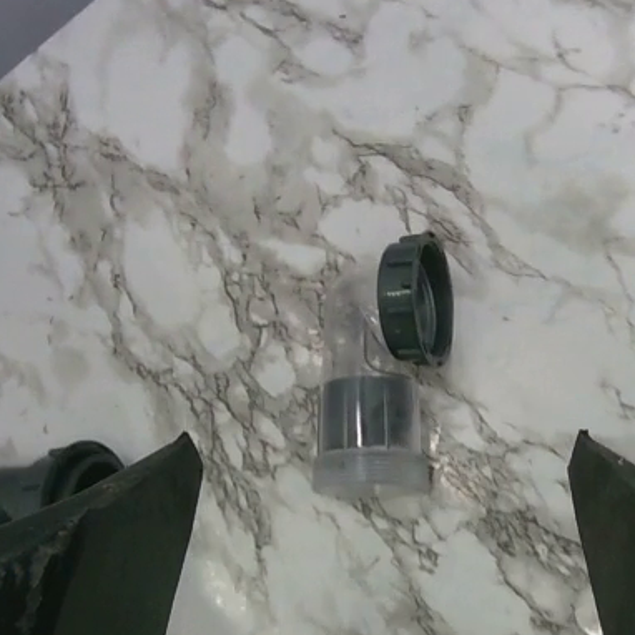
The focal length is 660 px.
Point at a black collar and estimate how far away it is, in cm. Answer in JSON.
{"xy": [416, 296], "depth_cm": 31.2}
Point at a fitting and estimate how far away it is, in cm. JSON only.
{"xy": [368, 419], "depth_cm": 31.0}
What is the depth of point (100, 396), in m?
0.377
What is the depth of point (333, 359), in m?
0.362
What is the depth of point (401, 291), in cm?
30.6
